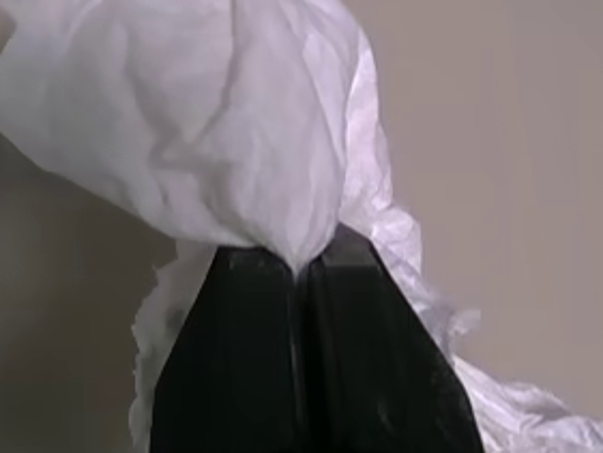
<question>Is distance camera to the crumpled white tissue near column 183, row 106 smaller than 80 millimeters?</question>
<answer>Nope</answer>
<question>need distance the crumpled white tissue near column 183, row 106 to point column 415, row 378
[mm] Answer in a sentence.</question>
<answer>A straight line from the crumpled white tissue near column 183, row 106 to point column 415, row 378 would be 45 millimeters long.</answer>
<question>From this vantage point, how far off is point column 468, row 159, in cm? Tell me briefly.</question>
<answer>Point column 468, row 159 sits 20.7 centimeters from the camera.</answer>
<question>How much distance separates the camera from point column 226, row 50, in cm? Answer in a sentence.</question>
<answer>The distance between the lens and point column 226, row 50 is 10.9 centimeters.</answer>
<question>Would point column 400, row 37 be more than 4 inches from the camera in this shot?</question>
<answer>Yep</answer>
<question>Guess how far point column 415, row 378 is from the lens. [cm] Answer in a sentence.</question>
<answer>The camera is separated from point column 415, row 378 by 8.6 centimeters.</answer>
